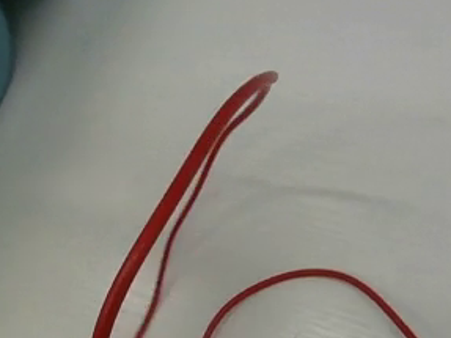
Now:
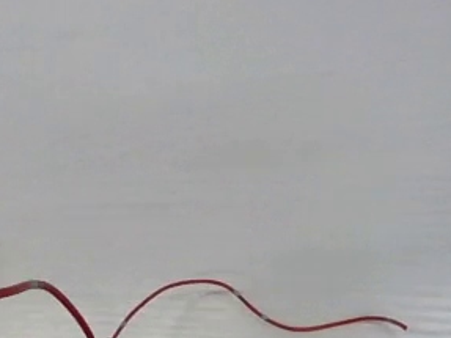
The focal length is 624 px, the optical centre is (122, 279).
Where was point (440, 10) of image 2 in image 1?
out of view
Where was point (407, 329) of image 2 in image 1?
out of view
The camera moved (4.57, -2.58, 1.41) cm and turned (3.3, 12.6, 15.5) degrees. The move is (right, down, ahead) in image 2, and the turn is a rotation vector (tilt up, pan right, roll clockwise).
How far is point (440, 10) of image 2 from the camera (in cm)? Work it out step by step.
In image 1: out of view, so can't triangulate
Depth by eye ≈ 23.5 cm
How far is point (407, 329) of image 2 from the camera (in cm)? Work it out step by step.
In image 1: out of view, so can't triangulate
Depth by eye ≈ 22.1 cm
